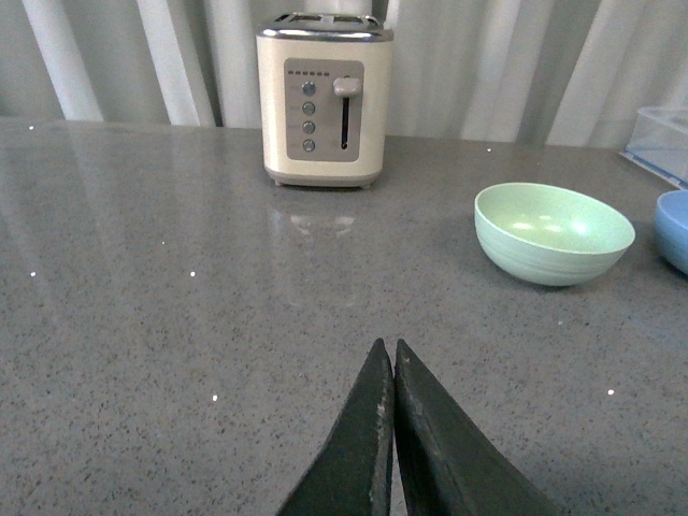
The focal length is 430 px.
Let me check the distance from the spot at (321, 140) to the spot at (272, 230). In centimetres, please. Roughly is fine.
Roughly 13 cm in a straight line.
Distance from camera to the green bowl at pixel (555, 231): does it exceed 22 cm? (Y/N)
Y
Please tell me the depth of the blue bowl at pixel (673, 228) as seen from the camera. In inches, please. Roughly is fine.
It's roughly 16 in from the lens.
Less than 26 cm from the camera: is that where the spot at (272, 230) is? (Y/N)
N
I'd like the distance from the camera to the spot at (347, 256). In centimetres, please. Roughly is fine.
The depth is 42 cm.
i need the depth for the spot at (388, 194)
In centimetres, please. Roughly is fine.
55 cm.
